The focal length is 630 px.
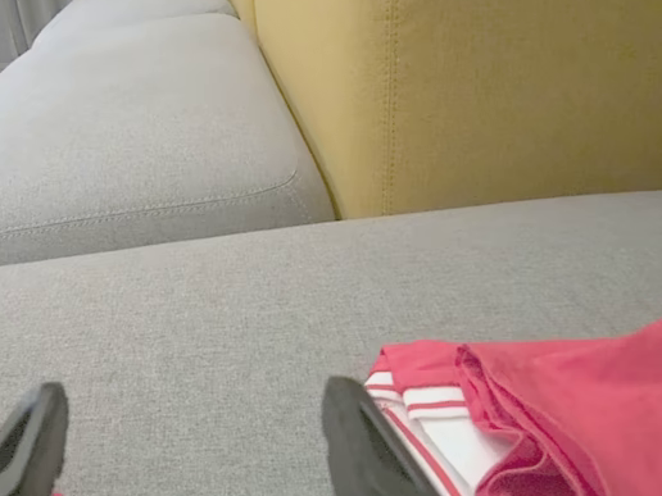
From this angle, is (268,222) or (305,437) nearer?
(305,437)

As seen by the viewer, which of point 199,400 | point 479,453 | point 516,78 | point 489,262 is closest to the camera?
point 479,453

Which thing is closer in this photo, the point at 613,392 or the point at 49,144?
the point at 613,392

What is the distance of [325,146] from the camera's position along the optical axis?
2.463ft

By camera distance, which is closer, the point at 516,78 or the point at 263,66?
the point at 516,78

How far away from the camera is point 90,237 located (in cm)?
62.0

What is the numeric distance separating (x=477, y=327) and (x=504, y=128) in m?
0.306

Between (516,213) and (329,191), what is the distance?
0.296 metres

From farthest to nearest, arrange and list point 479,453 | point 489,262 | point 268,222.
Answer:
point 268,222 → point 489,262 → point 479,453

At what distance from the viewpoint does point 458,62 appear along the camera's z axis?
57.6 cm

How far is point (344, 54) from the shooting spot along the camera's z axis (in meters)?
0.636

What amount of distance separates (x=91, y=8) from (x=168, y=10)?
40.9cm

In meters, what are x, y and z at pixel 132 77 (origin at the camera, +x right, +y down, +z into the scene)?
(-0.305, -0.265, 0.981)

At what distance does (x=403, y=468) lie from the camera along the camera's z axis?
87 mm

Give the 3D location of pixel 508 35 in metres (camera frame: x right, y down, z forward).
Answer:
(0.134, -0.165, 0.572)

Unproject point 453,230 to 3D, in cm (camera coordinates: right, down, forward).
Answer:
(7.9, -1.0, 46.3)

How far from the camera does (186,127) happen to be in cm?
76.2

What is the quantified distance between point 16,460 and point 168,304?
0.968ft

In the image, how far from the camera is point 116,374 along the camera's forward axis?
0.307 meters

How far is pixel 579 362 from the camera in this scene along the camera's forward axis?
282mm

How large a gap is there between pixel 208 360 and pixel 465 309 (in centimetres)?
14.0

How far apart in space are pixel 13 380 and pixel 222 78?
0.748 meters

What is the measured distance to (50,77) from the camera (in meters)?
1.048
